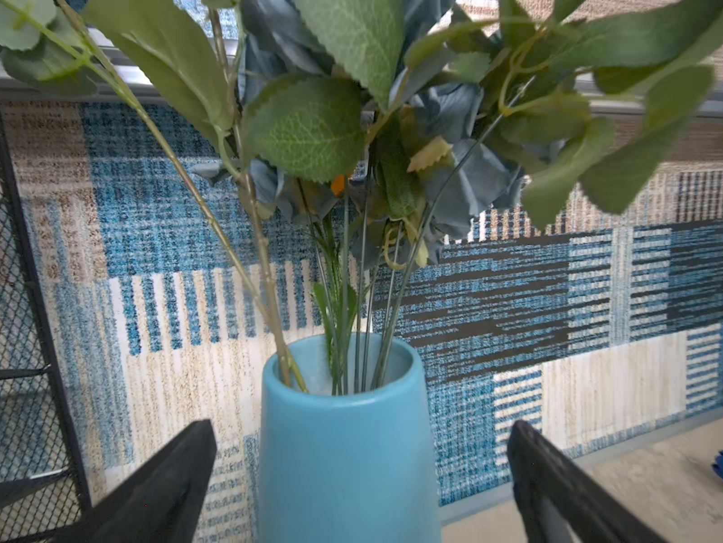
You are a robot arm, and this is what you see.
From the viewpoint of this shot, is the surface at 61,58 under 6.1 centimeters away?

Nope

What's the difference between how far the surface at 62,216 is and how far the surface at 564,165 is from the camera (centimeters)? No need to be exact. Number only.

11

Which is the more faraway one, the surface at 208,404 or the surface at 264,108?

surface at 208,404

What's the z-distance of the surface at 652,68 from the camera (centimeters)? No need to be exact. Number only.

10

